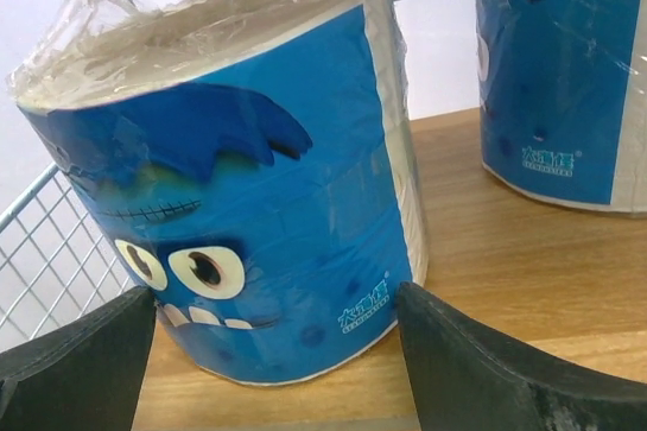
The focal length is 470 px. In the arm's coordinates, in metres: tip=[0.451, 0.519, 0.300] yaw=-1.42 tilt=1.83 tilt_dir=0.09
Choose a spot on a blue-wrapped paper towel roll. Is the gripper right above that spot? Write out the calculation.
Blue-wrapped paper towel roll: pixel (227, 128)
Where the gripper would land: (273, 296)
Gap right in the image: about 0.006 m (measured parallel to the ground, though from here the point appears left of the landing spot)
Gap up in the image: about -0.014 m (measured parallel to the ground, though from here the point appears above the landing spot)
Image right, in the arm's axes = (cos(yaw), sin(yaw)) = (cos(-1.42), sin(-1.42)) = (0.150, -0.989)
Image up, in the arm's axes = (-sin(yaw), cos(yaw)) = (0.989, 0.150)
Move = gap right * image right + gap up * image up = 0.006 * (0.150, -0.989) + (-0.014) * (0.989, 0.150) = (-0.013, -0.008) m
Target = tip + move = (0.451, 0.519) + (-0.013, -0.008) = (0.438, 0.511) m
Length of the move = sqrt((-0.013)^2 + (-0.008)^2) = 0.015 m
Lined up (within 0.02 m)? 0.015 < 0.02, so yes
